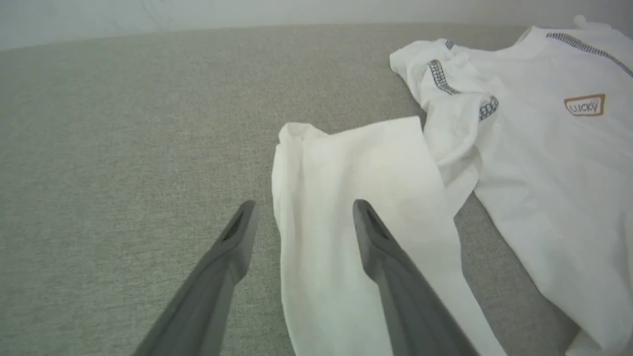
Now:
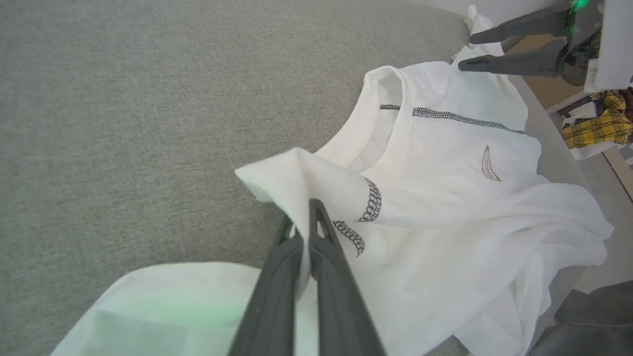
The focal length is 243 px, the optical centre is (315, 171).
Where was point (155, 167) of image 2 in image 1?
[254, 143]
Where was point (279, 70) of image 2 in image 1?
[353, 82]
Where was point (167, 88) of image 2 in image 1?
[268, 95]
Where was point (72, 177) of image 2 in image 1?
[203, 146]
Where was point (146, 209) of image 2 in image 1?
[244, 169]
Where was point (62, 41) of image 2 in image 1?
[208, 72]
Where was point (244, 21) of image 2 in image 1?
[328, 52]
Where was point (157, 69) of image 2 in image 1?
[263, 85]
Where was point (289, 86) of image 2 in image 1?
[360, 92]
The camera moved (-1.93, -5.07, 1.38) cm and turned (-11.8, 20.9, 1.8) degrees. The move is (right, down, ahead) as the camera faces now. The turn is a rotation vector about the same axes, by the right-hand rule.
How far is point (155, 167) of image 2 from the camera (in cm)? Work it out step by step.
Match in image 1: (254, 143)
Lens distortion: small
Corrected for the turn = (254, 143) rotated by (11.8, -20.9, -1.8) degrees = (136, 83)
Parallax in y = 83 - 167 = -84 px
Pixels from centre = 83 - 171 = -88 px
Depth = (focal length * move down - pixels from centre * move ahead) / parallax = (243 * (-5.07) - (-88) * 1.38) / (-84) = (-1232.01 - (-121.44)) / (-84) = -1110.57 / (-84) = 13.2 cm
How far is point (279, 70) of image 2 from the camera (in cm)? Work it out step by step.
Match in image 1: (353, 82)
Lens distortion: small
Corrected for the turn = (353, 82) rotated by (11.8, -20.9, -1.8) degrees = (258, 18)
Parallax in y = 18 - 70 = -52 px
Pixels from centre = 18 - 171 = -153 px
Depth = (focal length * move down - pixels from centre * move ahead) / parallax = (243 * (-5.07) - (-153) * 1.38) / (-52) = (-1232.01 - (-211.14)) / (-52) = -1020.87 / (-52) = 19.6 cm
